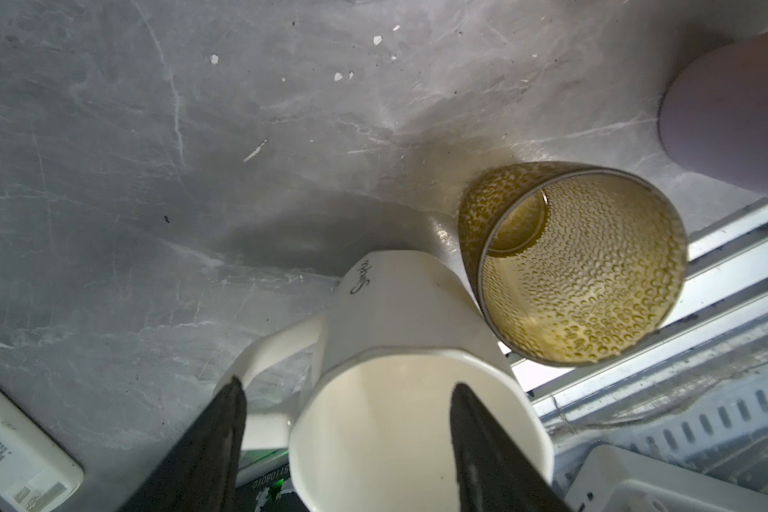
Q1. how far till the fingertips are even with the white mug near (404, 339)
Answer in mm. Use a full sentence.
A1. The approach-axis offset between the TCP and the white mug near (404, 339) is 15 millimetres.

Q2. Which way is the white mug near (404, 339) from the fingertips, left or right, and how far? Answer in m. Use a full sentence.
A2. Lining my fingers up with the white mug near (404, 339) takes a sideways move of 0.02 metres right.

